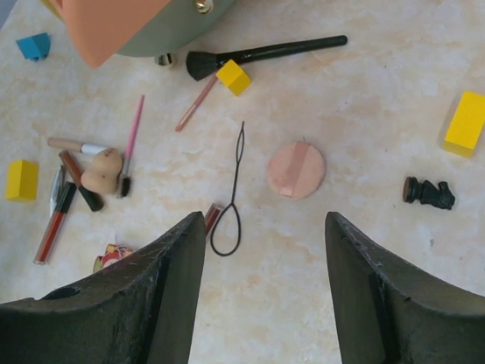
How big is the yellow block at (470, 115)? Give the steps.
Real size ≈ 5.4 cm
Opposite edges: (456, 152), (479, 94)
Apparent size = sqrt((479 - 456)^2 + (152 - 94)^2) = 62 px
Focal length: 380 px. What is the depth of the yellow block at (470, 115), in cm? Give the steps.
Depth = focal length * real size / apparent size = 380 * 5.4 / 62 = 33.1 cm
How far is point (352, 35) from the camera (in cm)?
41.1
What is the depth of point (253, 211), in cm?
39.1
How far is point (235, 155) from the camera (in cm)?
41.6
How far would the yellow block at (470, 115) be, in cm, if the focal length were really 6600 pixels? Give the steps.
Depth = focal length * real size / apparent size = 6600 * 5.4 / 62 = 574.8 cm
